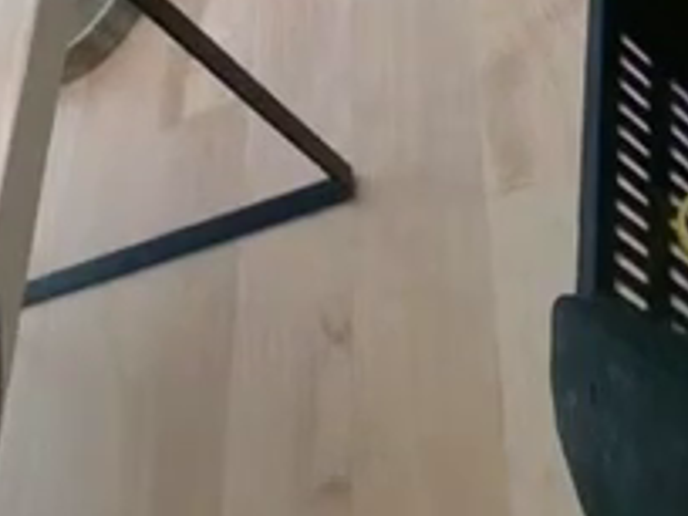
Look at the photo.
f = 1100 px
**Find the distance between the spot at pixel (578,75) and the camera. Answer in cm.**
34.9

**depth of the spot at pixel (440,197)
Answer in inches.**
14.1

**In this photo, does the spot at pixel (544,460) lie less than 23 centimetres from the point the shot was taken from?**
No.

